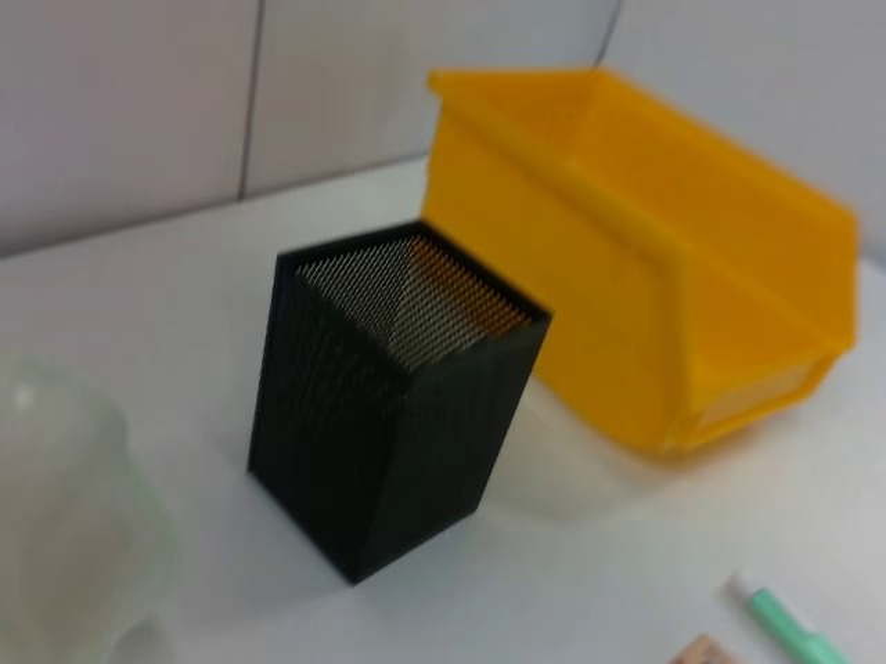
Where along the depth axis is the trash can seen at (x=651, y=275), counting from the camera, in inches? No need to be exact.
about 14 in
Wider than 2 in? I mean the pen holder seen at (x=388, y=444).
yep
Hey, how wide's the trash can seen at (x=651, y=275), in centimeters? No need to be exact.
about 24 cm
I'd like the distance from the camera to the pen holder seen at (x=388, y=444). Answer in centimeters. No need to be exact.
about 27 cm
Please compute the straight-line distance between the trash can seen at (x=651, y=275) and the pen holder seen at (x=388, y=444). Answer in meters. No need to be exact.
about 0.15 m
